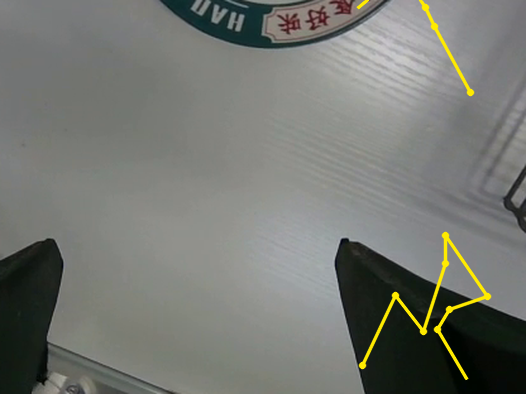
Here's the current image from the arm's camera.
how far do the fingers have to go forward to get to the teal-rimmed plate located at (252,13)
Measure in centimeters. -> 17.7
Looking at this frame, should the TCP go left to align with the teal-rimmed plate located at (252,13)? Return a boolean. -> False
